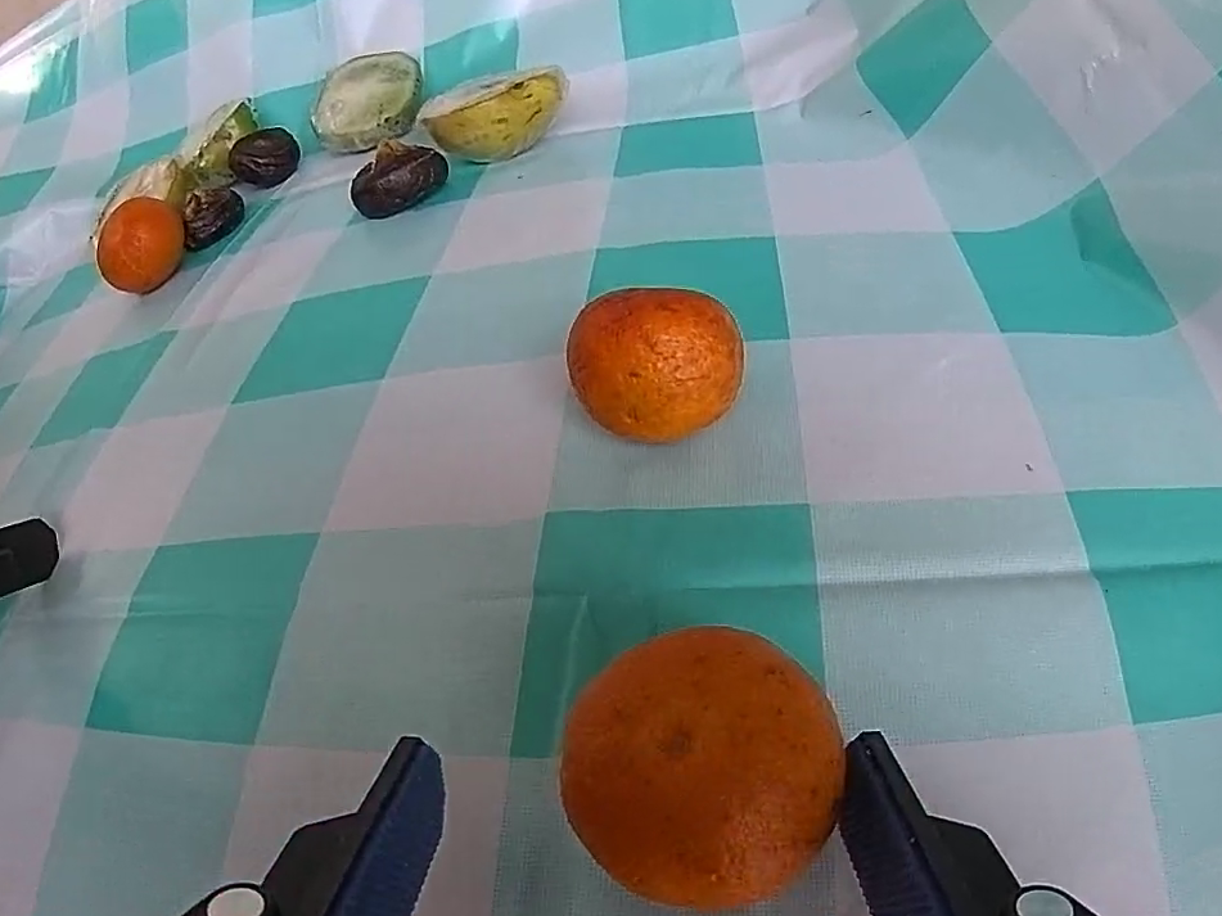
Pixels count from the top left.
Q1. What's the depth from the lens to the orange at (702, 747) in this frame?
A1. about 4.0 inches

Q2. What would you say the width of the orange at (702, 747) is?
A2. about 1.6 inches

